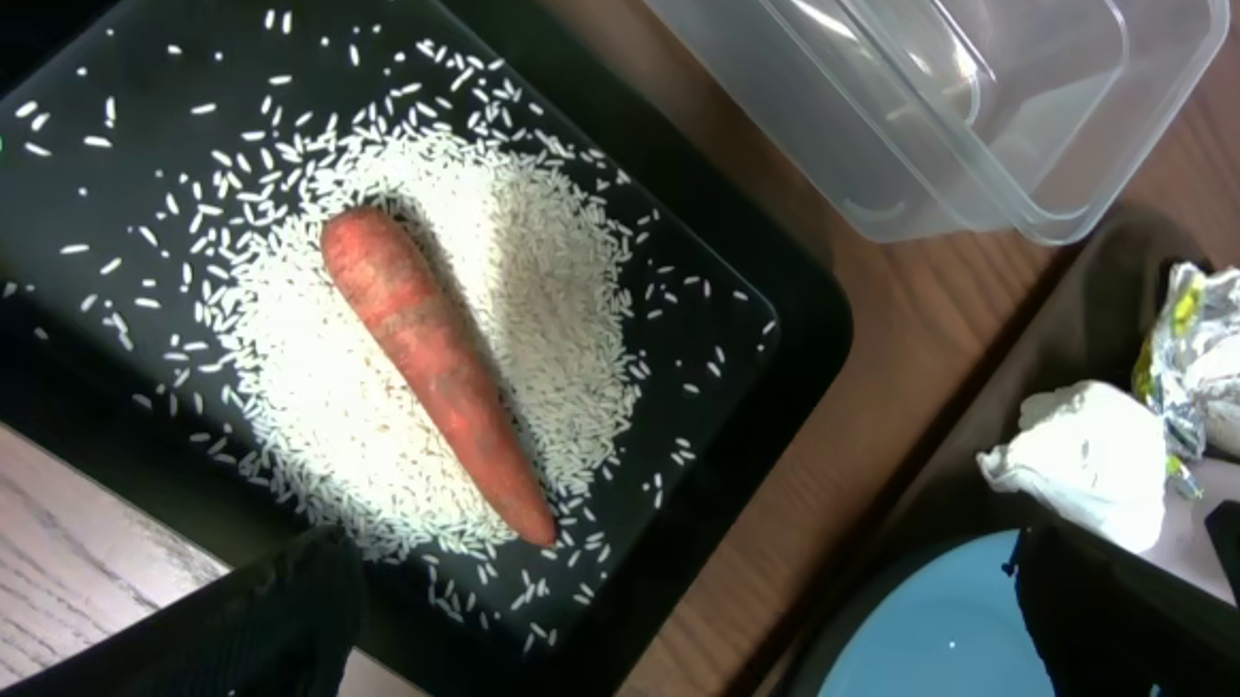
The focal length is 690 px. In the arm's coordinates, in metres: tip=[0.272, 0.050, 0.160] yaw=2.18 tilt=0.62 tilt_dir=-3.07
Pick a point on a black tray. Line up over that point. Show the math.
Black tray: at (71, 378)
Going straight down, the gripper lands at: (524, 435)
Offset right in the picture ≈ -0.137 m
Offset up in the picture ≈ 0.020 m
Picture right, in the arm's axes = (cos(yaw), sin(yaw)) = (cos(2.18), sin(2.18)) = (-0.572, 0.820)
Picture up, in the arm's axes = (-sin(yaw), cos(yaw)) = (-0.820, -0.572)
Move = offset right × picture right + offset up × picture up = -0.137 × (-0.572, 0.820) + 0.020 × (-0.820, -0.572) = (0.062, -0.124) m
Target = tip + move = (0.272, 0.050) + (0.062, -0.124) = (0.334, -0.074) m
Length of the move = √(0.062² + (-0.124)²) = 0.139 m
Already lined up (within 0.02 m)? 0.139 ≥ 0.02, so no
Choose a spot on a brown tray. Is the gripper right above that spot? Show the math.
Brown tray: at (1079, 342)
Going straight down, the gripper lands at: (524, 435)
Offset right in the picture ≈ 0.266 m
Offset up in the picture ≈ 0.039 m
Picture right, in the arm's axes = (cos(yaw), sin(yaw)) = (cos(2.18), sin(2.18)) = (-0.572, 0.820)
Picture up, in the arm's axes = (-sin(yaw), cos(yaw)) = (-0.820, -0.572)
Move = offset right × picture right + offset up × picture up = 0.266 × (-0.572, 0.820) + 0.039 × (-0.820, -0.572) = (-0.184, 0.196) m
Target = tip + move = (0.272, 0.050) + (-0.184, 0.196) = (0.088, 0.246) m
Length of the move = √((-0.184)² + 0.196²) = 0.269 m
Lined up (within 0.02 m)? 0.269 ≥ 0.02, so no
